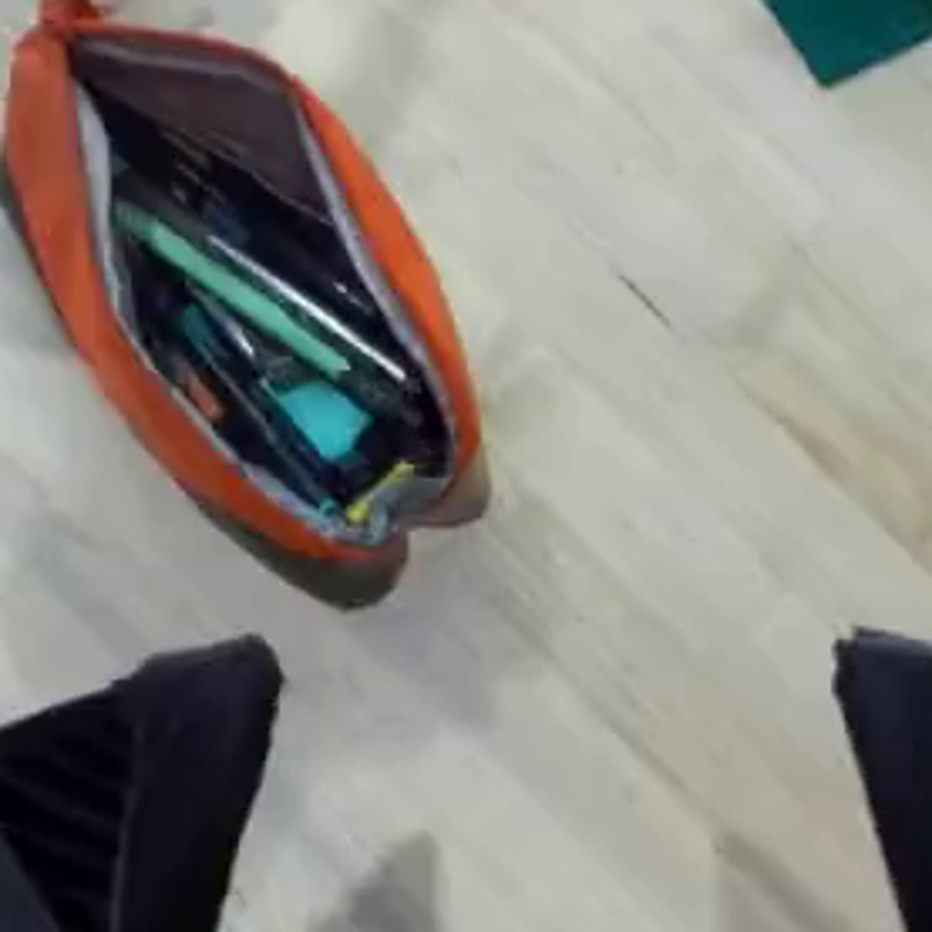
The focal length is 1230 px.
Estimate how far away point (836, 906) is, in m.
0.453
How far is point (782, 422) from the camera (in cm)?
49.7
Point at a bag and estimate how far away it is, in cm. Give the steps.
Location: (240, 280)
Endpoints: (96, 376), (381, 185)
Size in pixels = sqrt((381 - 96)**2 + (376 - 185)**2) = 343 px
True size ~ 11.9 cm
Depth = focal length * true size / size in pixels = 1230 * 11.9 / 343 = 42.7 cm
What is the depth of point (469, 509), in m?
0.471
